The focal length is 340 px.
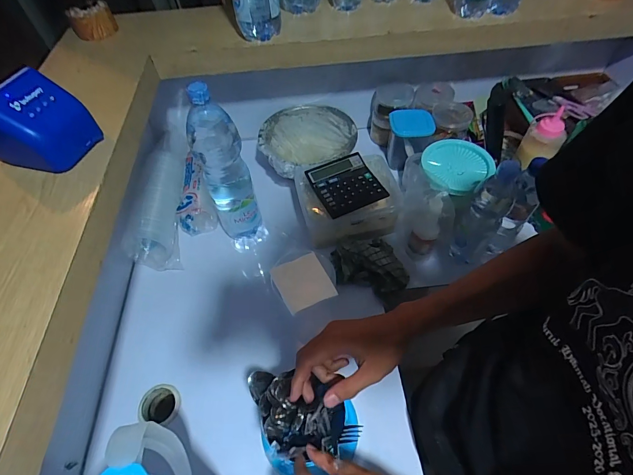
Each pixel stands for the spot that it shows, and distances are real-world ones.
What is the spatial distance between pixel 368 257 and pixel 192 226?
0.38m

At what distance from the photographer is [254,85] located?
75.9 centimetres

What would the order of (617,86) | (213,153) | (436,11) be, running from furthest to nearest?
(617,86), (436,11), (213,153)

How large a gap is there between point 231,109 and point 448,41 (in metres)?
0.51

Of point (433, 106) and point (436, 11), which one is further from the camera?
point (433, 106)

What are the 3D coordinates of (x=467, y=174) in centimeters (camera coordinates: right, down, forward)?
(28.7, -11.9, 64.9)

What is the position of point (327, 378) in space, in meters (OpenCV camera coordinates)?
(0.013, 0.164, 0.400)

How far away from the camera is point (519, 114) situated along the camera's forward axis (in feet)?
2.76

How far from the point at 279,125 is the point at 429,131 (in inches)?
13.98

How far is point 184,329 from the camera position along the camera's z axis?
2.093 feet

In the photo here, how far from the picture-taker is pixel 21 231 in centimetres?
40.4

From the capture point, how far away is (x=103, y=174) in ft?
1.52

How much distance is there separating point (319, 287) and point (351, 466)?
0.770 feet

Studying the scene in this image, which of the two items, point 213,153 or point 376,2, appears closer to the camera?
point 213,153

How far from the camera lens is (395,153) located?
2.814ft

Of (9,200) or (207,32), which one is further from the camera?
(207,32)

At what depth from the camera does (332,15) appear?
707mm

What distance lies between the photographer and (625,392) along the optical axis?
0.884 ft

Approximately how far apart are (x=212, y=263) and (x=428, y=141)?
585 millimetres

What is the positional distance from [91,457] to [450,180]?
756 mm

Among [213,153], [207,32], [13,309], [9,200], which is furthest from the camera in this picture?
[207,32]

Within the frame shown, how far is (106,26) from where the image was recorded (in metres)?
0.66

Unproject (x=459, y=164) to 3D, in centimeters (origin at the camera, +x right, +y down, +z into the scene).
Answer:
(27.8, -14.1, 66.5)
